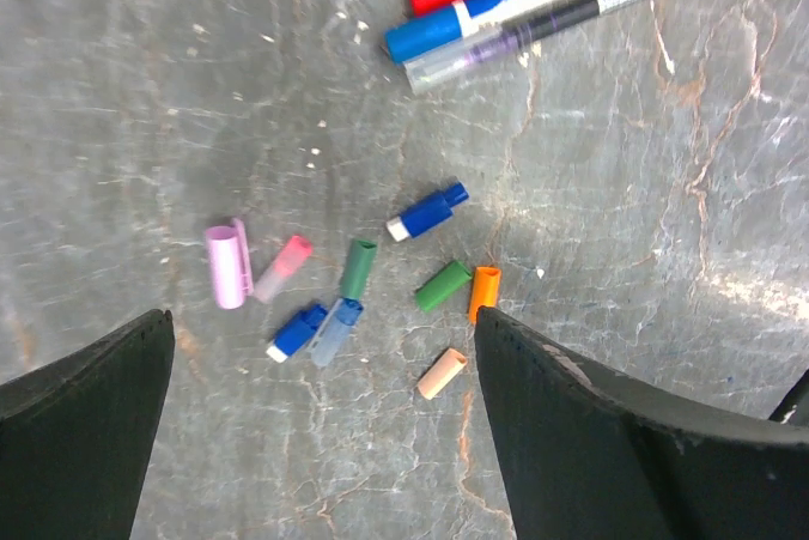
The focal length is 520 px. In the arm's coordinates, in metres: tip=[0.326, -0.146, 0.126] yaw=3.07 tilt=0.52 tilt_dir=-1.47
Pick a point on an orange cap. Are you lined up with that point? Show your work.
Orange cap: pixel (487, 273)
Spot straight below the gripper: (347, 204)
Error right in the image: about 0.073 m
Error up in the image: about -0.034 m
Image right, in the arm's axes = (cos(yaw), sin(yaw)) = (cos(3.07), sin(3.07)) = (-0.997, 0.072)
Image up, in the arm's axes = (-sin(yaw), cos(yaw)) = (-0.072, -0.997)
Move = error right * image right + error up * image up = 0.073 * (-0.997, 0.072) + (-0.034) * (-0.072, -0.997) = (-0.070, 0.039) m
Goal = tip + move = (0.326, -0.146) + (-0.070, 0.039) = (0.256, -0.107) m
Length of the move = sqrt((-0.070)^2 + 0.039^2) = 0.080 m
Lined up (within 0.02 m)? 0.080 >= 0.02, so no
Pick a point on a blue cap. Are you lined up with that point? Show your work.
Blue cap: pixel (297, 331)
Spot straight below the gripper: (347, 204)
Error right in the image: about -0.026 m
Error up in the image: about -0.069 m
Image right, in the arm's axes = (cos(yaw), sin(yaw)) = (cos(3.07), sin(3.07)) = (-0.997, 0.072)
Image up, in the arm's axes = (-sin(yaw), cos(yaw)) = (-0.072, -0.997)
Move = error right * image right + error up * image up = -0.026 * (-0.997, 0.072) + (-0.069) * (-0.072, -0.997) = (0.031, 0.067) m
Goal = tip + move = (0.326, -0.146) + (0.031, 0.067) = (0.357, -0.079) m
Length of the move = sqrt(0.031^2 + 0.067^2) = 0.074 m
Lined up (within 0.02 m)? 0.074 >= 0.02, so no
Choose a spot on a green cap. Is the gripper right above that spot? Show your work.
Green cap: pixel (364, 249)
Spot straight below the gripper: (347, 204)
Error right in the image: about 0.008 m
Error up in the image: about -0.020 m
Image right, in the arm's axes = (cos(yaw), sin(yaw)) = (cos(3.07), sin(3.07)) = (-0.997, 0.072)
Image up, in the arm's axes = (-sin(yaw), cos(yaw)) = (-0.072, -0.997)
Move = error right * image right + error up * image up = 0.008 * (-0.997, 0.072) + (-0.020) * (-0.072, -0.997) = (-0.007, 0.021) m
Goal = tip + move = (0.326, -0.146) + (-0.007, 0.021) = (0.319, -0.125) m
Length of the move = sqrt((-0.007)^2 + 0.021^2) = 0.022 m
Lined up (within 0.02 m)? 0.022 >= 0.02, so no
